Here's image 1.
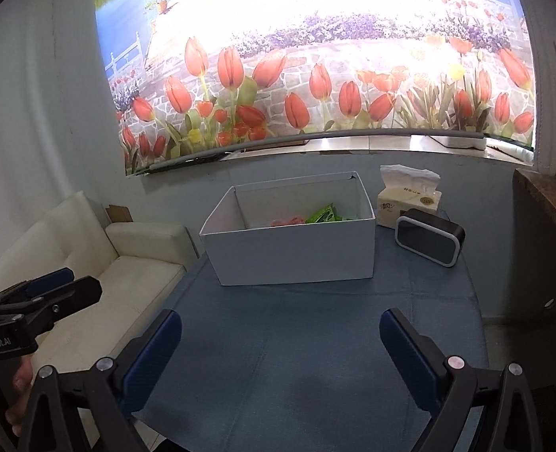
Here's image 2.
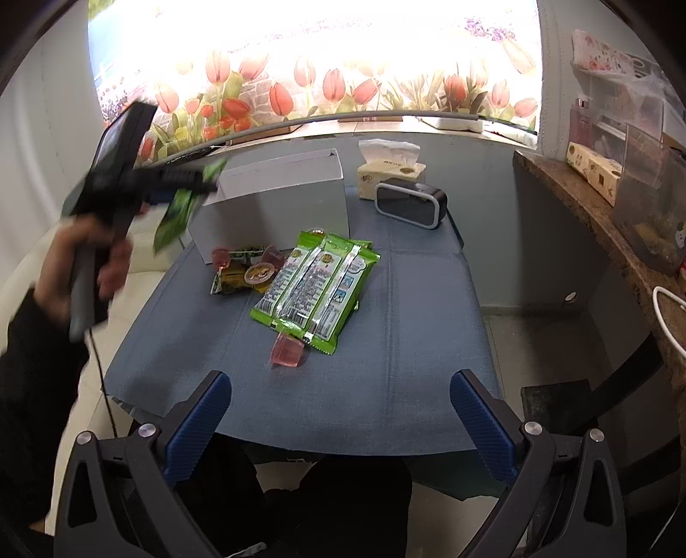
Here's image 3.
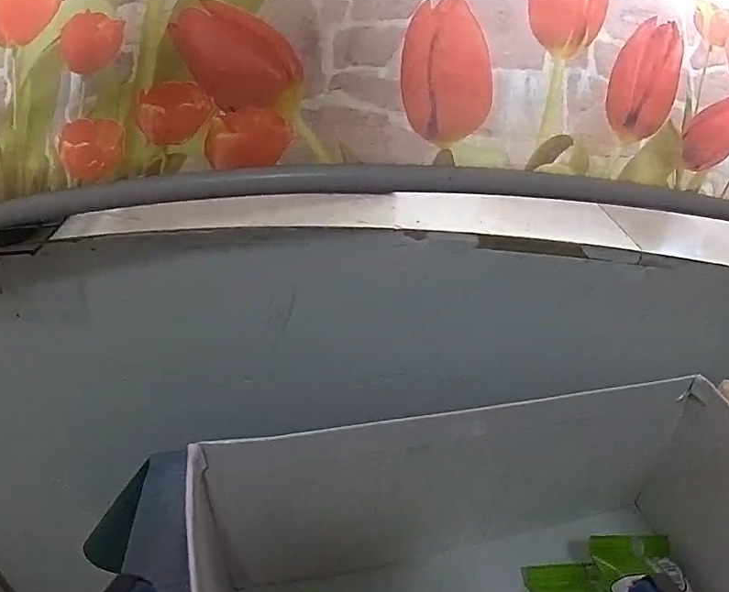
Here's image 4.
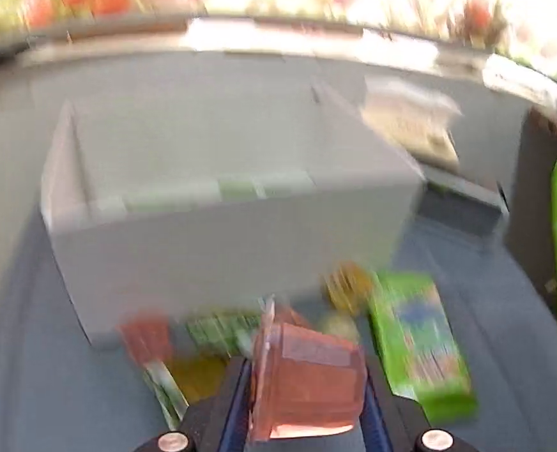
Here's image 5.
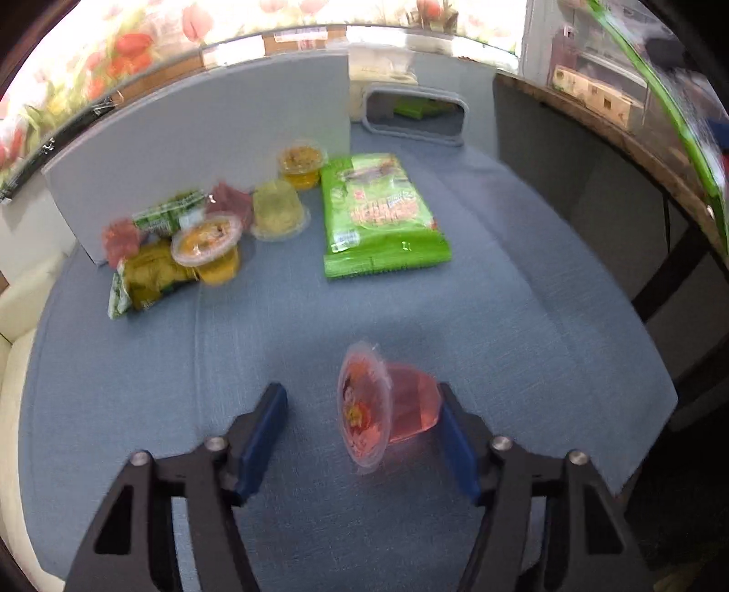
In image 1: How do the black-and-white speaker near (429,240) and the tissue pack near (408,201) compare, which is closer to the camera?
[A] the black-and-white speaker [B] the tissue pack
[A] the black-and-white speaker
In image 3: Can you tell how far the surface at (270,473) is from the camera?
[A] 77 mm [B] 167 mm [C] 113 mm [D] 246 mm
[D] 246 mm
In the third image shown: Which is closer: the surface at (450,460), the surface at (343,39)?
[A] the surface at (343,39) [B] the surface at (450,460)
[B] the surface at (450,460)
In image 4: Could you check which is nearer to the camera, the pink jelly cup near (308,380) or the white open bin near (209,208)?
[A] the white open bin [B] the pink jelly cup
[B] the pink jelly cup
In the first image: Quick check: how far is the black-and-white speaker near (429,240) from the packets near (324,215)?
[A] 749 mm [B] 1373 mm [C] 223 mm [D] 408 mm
[C] 223 mm
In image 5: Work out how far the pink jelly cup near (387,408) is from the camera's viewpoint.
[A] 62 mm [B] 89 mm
[B] 89 mm
